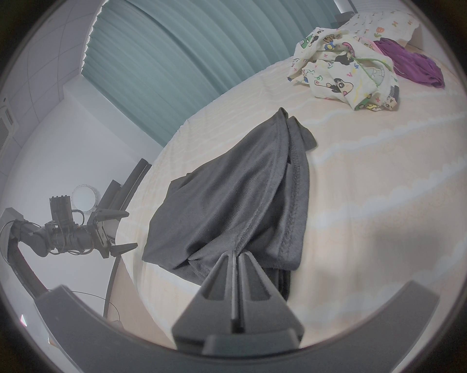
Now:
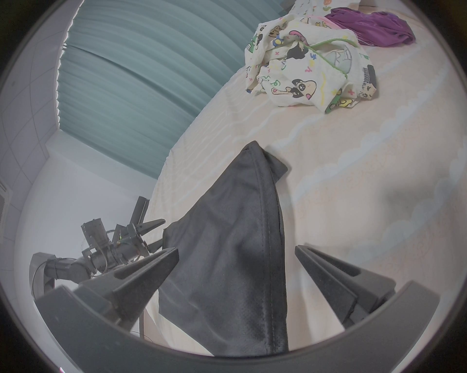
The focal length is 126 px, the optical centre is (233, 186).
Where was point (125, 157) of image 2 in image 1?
[139, 116]
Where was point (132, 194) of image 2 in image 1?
[135, 155]
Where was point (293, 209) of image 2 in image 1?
[320, 165]
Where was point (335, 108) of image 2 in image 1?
[363, 108]
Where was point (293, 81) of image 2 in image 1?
[335, 79]
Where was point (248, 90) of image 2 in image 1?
[289, 78]
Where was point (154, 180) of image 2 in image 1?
[160, 147]
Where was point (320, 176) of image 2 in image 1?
[344, 147]
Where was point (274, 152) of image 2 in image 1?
[305, 125]
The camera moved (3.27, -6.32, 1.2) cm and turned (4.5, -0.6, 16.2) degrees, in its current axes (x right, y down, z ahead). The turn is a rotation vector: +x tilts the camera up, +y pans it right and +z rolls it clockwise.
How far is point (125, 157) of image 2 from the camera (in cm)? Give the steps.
Same point in image 1: (139, 116)
Lens distortion: too large to triangulate
Depth by eye ≈ 184.5 cm
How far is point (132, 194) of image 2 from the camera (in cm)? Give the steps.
Same point in image 1: (135, 155)
Lens distortion: too large to triangulate
Depth by eye ≈ 196.5 cm
